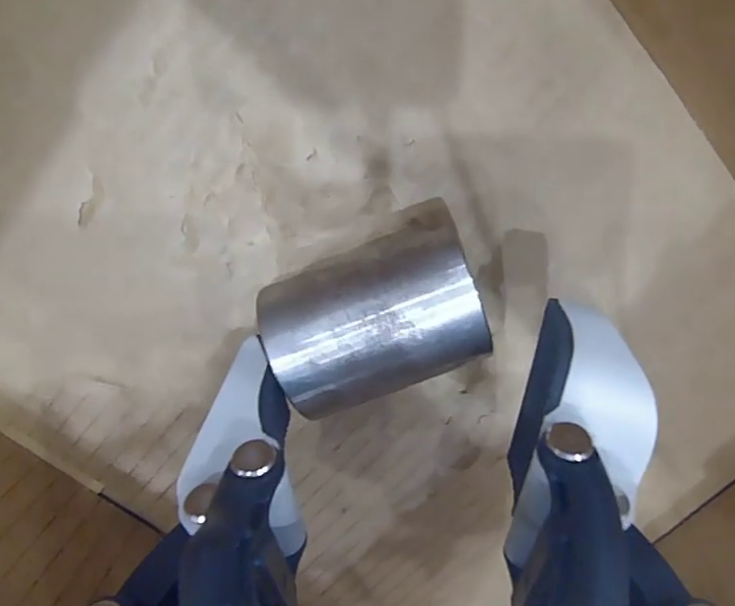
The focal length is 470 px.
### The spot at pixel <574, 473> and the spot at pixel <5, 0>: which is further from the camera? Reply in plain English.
Comparing the spot at pixel <5, 0> and the spot at pixel <574, 473>, the more distant object is the spot at pixel <5, 0>.

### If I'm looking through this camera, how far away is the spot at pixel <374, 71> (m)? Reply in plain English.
The spot at pixel <374, 71> has a depth from the camera of 0.125 meters.

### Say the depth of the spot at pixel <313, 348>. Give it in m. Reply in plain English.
The spot at pixel <313, 348> sits 0.107 meters from the camera.

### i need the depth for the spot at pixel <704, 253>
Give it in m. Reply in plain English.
In camera coordinates, the spot at pixel <704, 253> has a depth of 0.137 meters.

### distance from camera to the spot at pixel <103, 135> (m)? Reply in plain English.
Measured from the camera, the spot at pixel <103, 135> is 0.134 meters away.

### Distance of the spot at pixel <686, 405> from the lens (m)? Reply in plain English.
The depth at the spot at pixel <686, 405> is 0.154 meters.

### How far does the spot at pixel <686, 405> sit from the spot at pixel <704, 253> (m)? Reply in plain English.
The actual distance between the spot at pixel <704, 253> and the spot at pixel <686, 405> is close to 0.056 meters.

